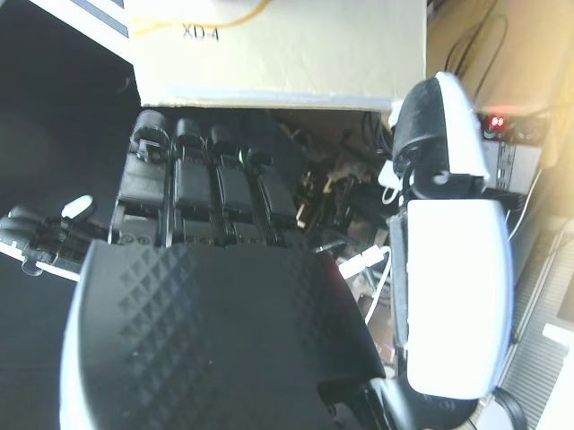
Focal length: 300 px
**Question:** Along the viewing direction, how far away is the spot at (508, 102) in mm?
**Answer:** 467 mm

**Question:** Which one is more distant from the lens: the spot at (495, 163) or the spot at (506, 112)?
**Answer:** the spot at (495, 163)

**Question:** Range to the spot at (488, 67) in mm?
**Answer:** 485 mm

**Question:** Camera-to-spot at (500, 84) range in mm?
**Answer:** 474 mm

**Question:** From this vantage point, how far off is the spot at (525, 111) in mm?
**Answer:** 454 mm

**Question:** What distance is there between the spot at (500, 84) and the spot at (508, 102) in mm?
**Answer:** 34 mm

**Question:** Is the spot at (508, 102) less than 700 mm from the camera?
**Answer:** yes

